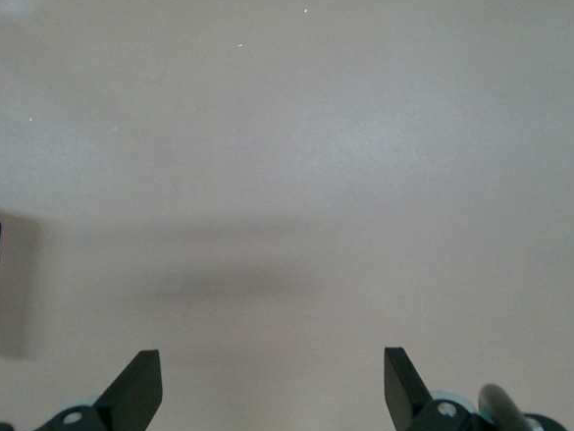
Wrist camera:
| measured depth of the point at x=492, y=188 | 59.7 cm |
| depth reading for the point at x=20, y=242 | 64.9 cm |
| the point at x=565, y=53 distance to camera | 57.0 cm |
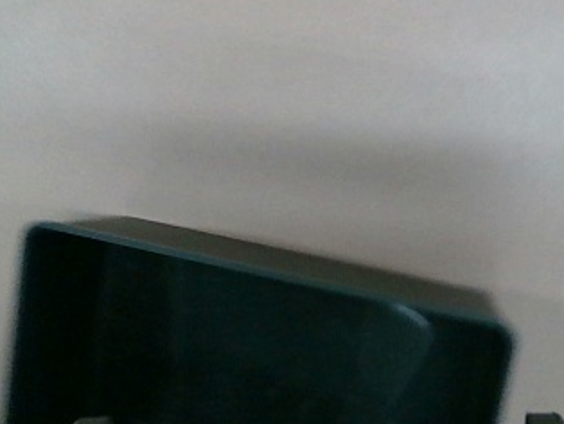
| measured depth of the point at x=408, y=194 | 50.6 cm |
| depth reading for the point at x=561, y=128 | 47.0 cm |
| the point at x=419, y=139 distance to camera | 49.9 cm |
